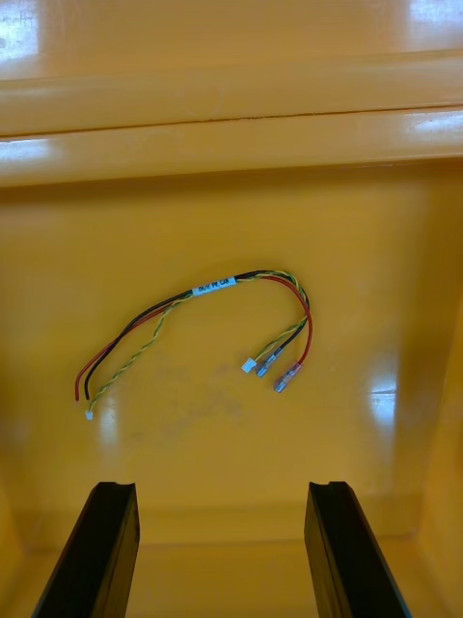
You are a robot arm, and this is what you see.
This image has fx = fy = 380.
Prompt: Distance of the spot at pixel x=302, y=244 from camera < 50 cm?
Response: Yes

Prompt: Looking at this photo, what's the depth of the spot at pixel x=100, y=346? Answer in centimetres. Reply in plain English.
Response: In this image, the depth of the spot at pixel x=100, y=346 is roughly 22.3 cm.

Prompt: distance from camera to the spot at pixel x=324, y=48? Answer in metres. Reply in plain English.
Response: Relative to the camera, the spot at pixel x=324, y=48 sits at a depth of 0.167 m.

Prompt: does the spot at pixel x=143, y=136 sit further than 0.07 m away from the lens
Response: Yes

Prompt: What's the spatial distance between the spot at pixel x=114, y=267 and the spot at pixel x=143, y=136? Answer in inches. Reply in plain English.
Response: distance from the spot at pixel x=114, y=267 to the spot at pixel x=143, y=136 is roughly 3.7 in

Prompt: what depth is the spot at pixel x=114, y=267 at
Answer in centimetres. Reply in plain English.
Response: The spot at pixel x=114, y=267 appears at a camera distance of 20.5 cm.

